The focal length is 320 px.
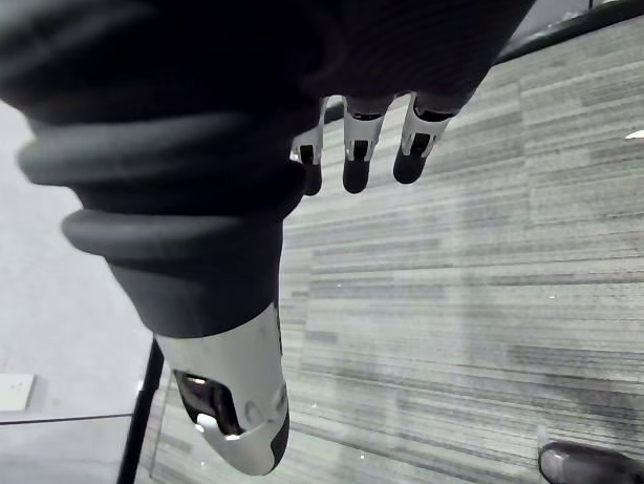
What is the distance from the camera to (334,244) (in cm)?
80.1

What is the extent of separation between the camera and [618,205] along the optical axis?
526 mm

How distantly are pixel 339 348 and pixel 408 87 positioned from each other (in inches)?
26.95

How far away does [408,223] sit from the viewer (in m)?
0.71

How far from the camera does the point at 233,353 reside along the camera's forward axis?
0.06m

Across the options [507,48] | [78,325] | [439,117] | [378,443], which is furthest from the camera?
[78,325]

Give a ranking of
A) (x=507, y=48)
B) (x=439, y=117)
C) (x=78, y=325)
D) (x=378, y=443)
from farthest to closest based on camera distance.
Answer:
(x=78, y=325)
(x=507, y=48)
(x=378, y=443)
(x=439, y=117)

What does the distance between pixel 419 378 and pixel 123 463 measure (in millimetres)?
912

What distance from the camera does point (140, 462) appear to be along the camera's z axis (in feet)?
3.03

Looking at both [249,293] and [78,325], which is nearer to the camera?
[249,293]

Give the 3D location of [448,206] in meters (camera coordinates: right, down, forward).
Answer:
(0.261, -0.074, 0.670)

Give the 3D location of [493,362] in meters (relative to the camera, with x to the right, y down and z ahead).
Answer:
(0.291, 0.205, 0.543)

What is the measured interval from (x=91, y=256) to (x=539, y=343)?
107.8cm

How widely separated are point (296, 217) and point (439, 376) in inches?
21.20

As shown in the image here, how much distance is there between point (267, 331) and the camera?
0.220 feet

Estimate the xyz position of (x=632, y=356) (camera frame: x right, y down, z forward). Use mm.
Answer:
(449, 165, 461)

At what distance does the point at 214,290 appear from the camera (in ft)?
0.18

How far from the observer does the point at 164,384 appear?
0.99m

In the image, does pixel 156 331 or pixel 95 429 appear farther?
pixel 95 429

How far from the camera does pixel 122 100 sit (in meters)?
0.04

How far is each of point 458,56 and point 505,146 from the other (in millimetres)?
689

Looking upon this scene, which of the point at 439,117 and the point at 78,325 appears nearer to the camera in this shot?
the point at 439,117

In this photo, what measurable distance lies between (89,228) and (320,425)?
2.410ft
